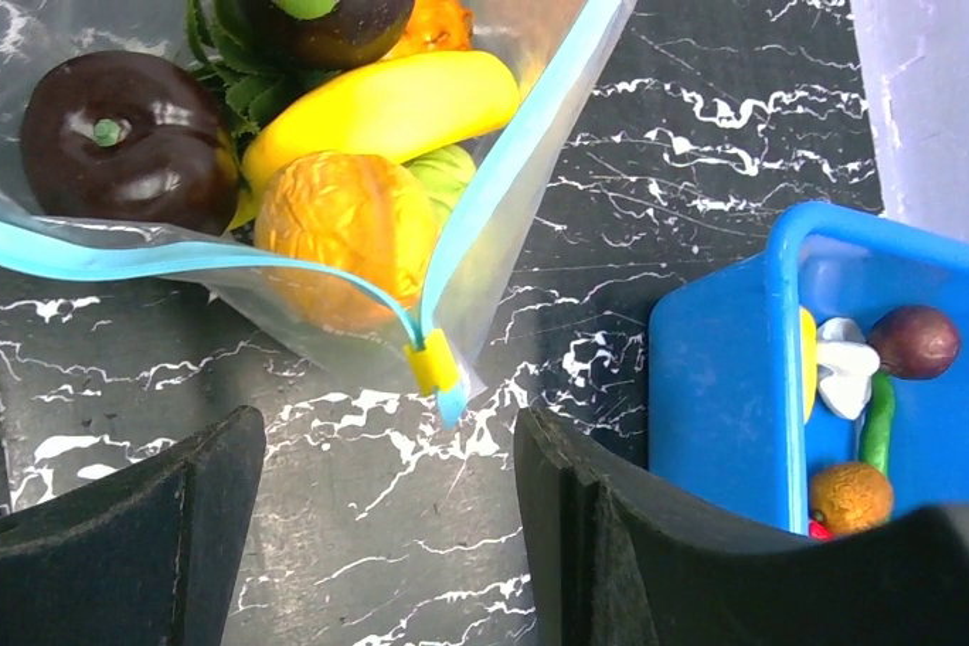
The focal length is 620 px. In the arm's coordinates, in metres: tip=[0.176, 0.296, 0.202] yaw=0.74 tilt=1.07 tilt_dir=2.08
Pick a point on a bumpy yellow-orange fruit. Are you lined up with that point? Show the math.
Bumpy yellow-orange fruit: pixel (347, 218)
Where the gripper would land if lowered vertically: (257, 429)
Gap right in the image ~ -0.005 m (as if seen from straight overhead; perspective puts the point's pixel right of the landing spot)
Gap up in the image ~ 0.055 m
Image right, in the arm's axes = (cos(yaw), sin(yaw)) = (cos(0.74), sin(0.74)) = (0.738, 0.674)
Image up, in the arm's axes = (-sin(yaw), cos(yaw)) = (-0.674, 0.738)
Move = gap right * image right + gap up * image up = -0.005 * (0.738, 0.674) + 0.055 * (-0.674, 0.738) = (-0.041, 0.037) m
Target = tip + move = (0.176, 0.296) + (-0.041, 0.037) = (0.135, 0.333) m
Distance to move = sqrt((-0.041)**2 + 0.037**2) = 0.055 m
Lined up (within 0.02 m)? 0.055 >= 0.02, so no
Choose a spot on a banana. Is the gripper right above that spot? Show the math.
Banana: pixel (401, 106)
Where the gripper would land if lowered vertically: (257, 429)
Gap right in the image ~ 0.023 m
Gap up in the image ~ 0.109 m
Image right, in the arm's axes = (cos(yaw), sin(yaw)) = (cos(0.74), sin(0.74)) = (0.738, 0.674)
Image up, in the arm's axes = (-sin(yaw), cos(yaw)) = (-0.674, 0.738)
Move = gap right * image right + gap up * image up = 0.023 * (0.738, 0.674) + 0.109 * (-0.674, 0.738) = (-0.056, 0.096) m
Target = tip + move = (0.176, 0.296) + (-0.056, 0.096) = (0.120, 0.392) m
Distance to move = sqrt((-0.056)**2 + 0.096**2) = 0.111 m
Lined up (within 0.02 m)? 0.111 >= 0.02, so no
